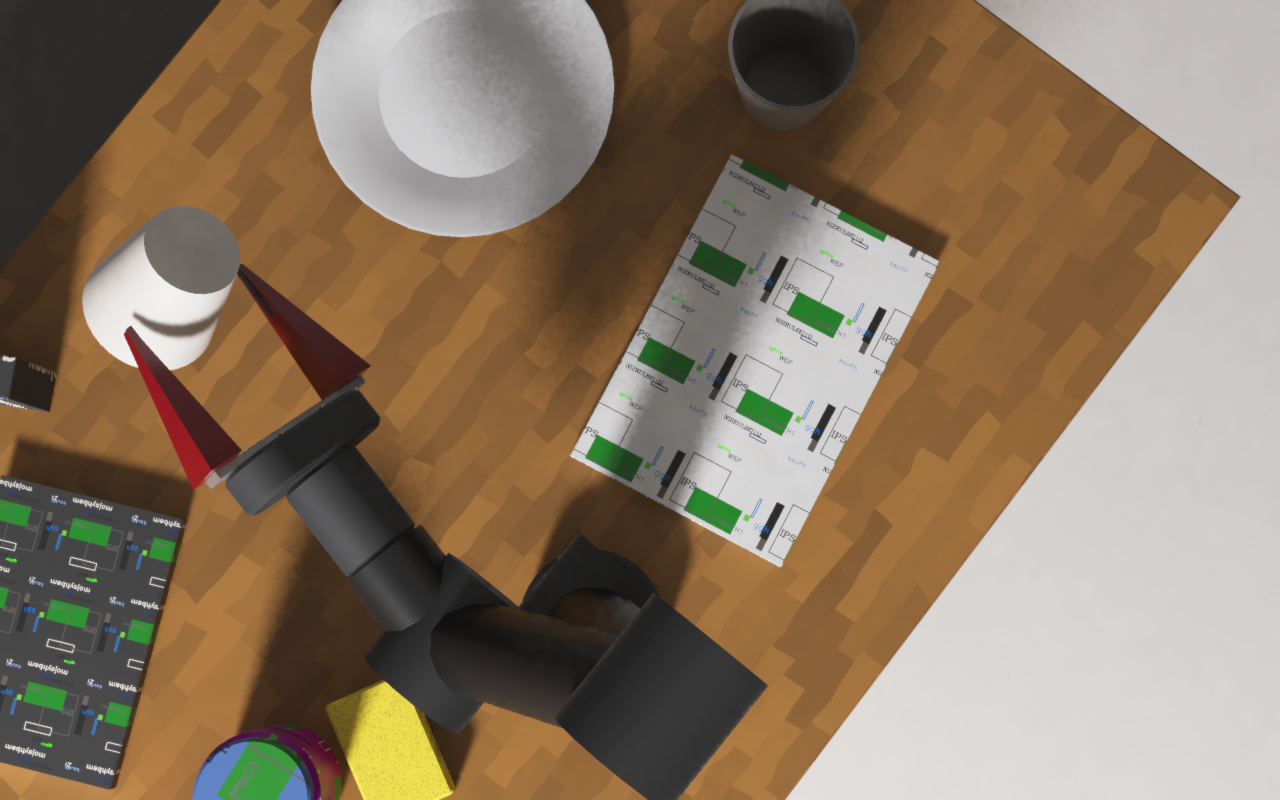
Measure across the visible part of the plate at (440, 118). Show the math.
True span ≈ 21.0 cm
Opposite edges: (314, 118), (609, 118)
Span in the image = 609 − 314 = 295 px
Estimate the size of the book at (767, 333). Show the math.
True span ≈ 24.3 cm
Opposite edges: (675, 511), (834, 207)
Span in the image = √((834 − 675)² + (511 − 207)²) = 343 px
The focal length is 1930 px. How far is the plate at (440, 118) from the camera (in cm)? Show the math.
Depth = focal length × true span ÷ span in the image = 1930 × 21.0 ÷ 295 = 137.4 cm
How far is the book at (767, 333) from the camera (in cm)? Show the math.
Depth = focal length × true span ÷ span in the image = 1930 × 24.3 ÷ 343 = 136.7 cm
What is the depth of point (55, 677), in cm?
132.9
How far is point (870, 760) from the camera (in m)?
2.16
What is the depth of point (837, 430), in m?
1.35
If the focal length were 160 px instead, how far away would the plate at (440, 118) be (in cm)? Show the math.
Depth = focal length × true span ÷ span in the image = 160 × 21.0 ÷ 295 = 11.4 cm
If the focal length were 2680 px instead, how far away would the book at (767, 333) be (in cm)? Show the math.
Depth = focal length × true span ÷ span in the image = 2680 × 24.3 ÷ 343 = 189.9 cm
